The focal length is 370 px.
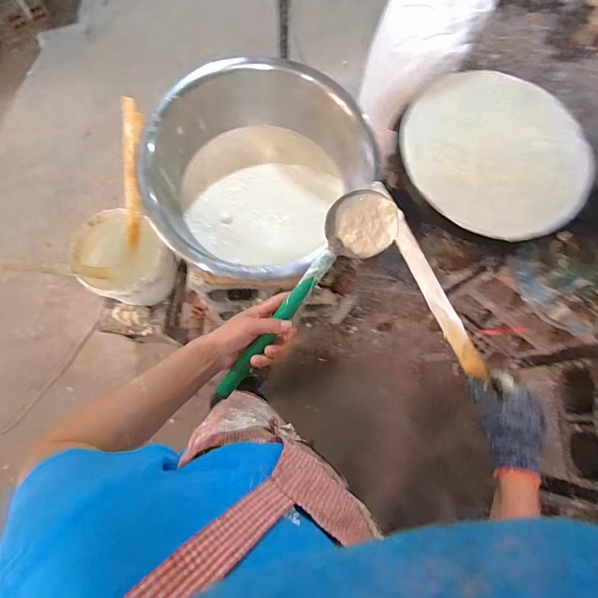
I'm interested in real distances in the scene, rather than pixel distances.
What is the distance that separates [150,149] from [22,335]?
46.79 inches

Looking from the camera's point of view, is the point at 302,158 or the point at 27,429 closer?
the point at 302,158

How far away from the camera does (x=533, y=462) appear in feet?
1.476

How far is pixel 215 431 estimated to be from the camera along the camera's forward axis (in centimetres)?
55.9

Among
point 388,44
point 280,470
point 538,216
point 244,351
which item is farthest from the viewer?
point 388,44

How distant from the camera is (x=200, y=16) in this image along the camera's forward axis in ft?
6.339

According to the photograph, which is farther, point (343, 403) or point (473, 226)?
point (343, 403)

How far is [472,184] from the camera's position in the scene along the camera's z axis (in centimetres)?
76.1

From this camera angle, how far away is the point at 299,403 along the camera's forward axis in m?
1.430

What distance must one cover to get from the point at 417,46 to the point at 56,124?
1.575m

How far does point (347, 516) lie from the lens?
34.9 cm

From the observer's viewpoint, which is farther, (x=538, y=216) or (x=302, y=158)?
(x=302, y=158)

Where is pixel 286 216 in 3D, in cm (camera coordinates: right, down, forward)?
(-3.0, -20.2, 91.4)

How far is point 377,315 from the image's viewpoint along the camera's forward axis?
5.075ft

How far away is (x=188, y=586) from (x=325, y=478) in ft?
0.664

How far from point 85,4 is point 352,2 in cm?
140.9

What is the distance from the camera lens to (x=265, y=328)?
47.1cm

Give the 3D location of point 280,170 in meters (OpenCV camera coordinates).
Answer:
(-0.047, -0.323, 0.940)

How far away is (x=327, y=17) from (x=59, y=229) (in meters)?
1.641

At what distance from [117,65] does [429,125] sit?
1801 mm

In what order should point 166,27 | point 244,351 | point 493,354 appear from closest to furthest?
1. point 244,351
2. point 493,354
3. point 166,27

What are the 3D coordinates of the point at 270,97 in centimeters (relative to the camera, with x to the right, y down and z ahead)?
(-6.2, -44.6, 82.7)

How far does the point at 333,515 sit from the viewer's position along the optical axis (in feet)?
1.085
